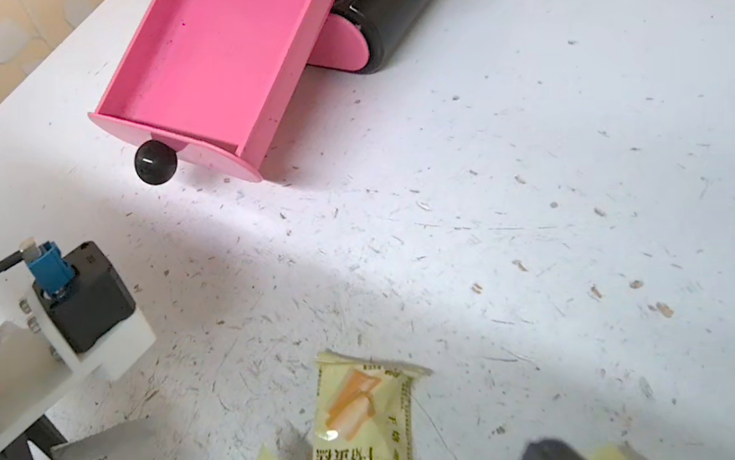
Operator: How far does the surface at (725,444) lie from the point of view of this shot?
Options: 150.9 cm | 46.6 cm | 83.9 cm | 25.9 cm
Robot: 25.9 cm
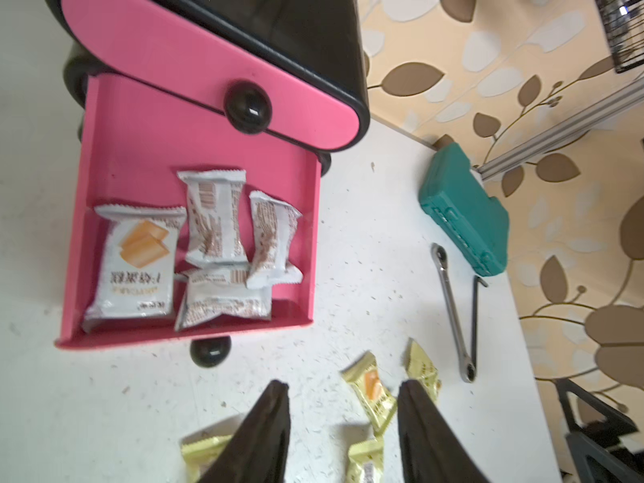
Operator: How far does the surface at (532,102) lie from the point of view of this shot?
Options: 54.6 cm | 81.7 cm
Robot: 54.6 cm
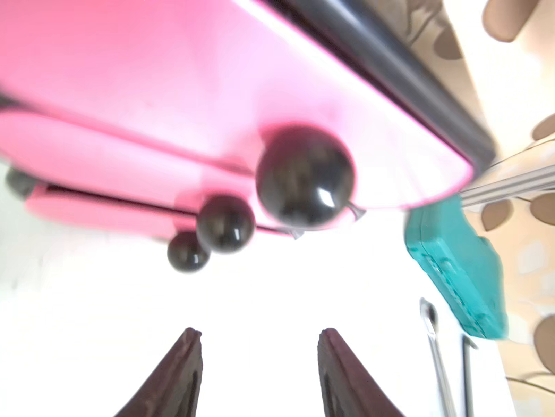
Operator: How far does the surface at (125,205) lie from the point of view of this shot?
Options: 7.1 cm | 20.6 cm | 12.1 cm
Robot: 12.1 cm
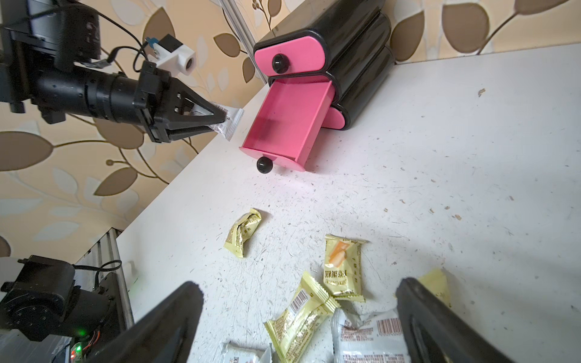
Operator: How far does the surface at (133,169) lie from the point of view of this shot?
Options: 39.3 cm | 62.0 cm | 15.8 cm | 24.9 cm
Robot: 62.0 cm
